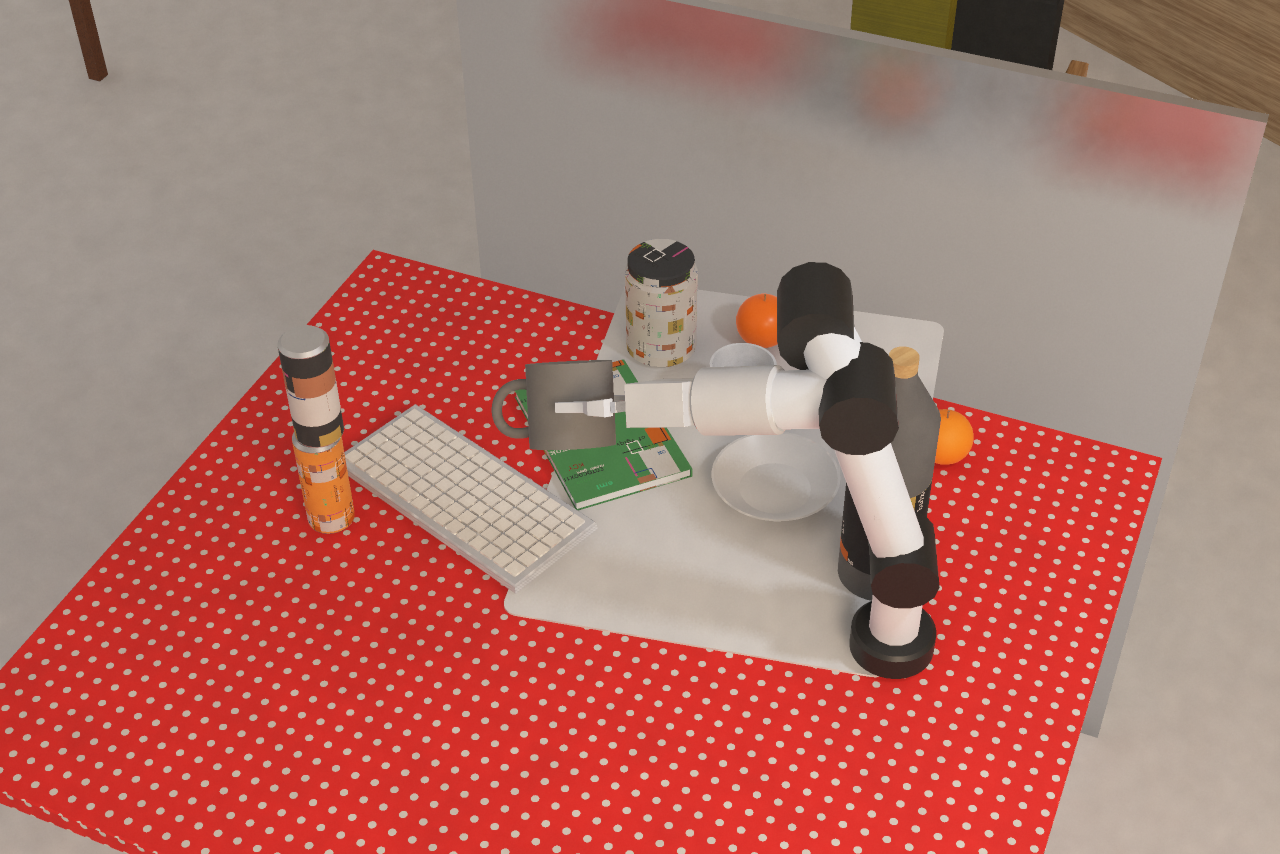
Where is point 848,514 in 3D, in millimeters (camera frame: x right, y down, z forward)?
(219, 92, 1839)

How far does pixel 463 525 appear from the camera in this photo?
1.956 meters

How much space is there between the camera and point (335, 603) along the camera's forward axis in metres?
1.899

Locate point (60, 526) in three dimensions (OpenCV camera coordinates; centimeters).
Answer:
(-107.5, 18.5, 324.3)

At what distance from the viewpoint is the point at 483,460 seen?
6.670 ft

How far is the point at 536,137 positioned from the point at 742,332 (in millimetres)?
537

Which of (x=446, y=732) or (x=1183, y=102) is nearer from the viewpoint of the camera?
(x=446, y=732)

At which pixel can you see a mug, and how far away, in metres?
(553,390), 1.596 metres

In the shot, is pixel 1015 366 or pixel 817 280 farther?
pixel 1015 366

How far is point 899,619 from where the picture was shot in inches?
69.76

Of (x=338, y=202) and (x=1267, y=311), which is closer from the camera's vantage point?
(x=1267, y=311)

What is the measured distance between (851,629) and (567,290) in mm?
1028

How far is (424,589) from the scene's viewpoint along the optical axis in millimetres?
1913

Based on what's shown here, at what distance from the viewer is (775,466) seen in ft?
6.692

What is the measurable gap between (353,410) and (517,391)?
0.660 feet

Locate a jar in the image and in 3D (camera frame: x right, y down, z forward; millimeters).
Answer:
[661,303], at (26, -148, 2101)

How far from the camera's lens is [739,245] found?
250.4cm

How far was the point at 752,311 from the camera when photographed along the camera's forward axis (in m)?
2.164

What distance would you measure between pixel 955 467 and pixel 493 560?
55.4 cm
